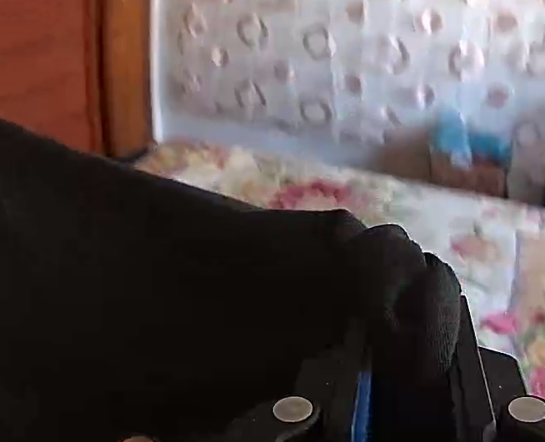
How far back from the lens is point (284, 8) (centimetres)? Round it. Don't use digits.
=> two hundred seven centimetres
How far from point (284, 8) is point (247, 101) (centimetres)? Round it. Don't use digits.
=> forty-six centimetres
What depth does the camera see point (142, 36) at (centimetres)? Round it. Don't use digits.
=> two hundred thirty-one centimetres
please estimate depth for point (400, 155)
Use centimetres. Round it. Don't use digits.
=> two hundred fourteen centimetres
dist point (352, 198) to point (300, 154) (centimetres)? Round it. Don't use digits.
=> ninety-eight centimetres
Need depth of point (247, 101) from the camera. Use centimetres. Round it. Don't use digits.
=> two hundred thirty-four centimetres
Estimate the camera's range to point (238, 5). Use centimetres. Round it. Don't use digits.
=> two hundred fifteen centimetres
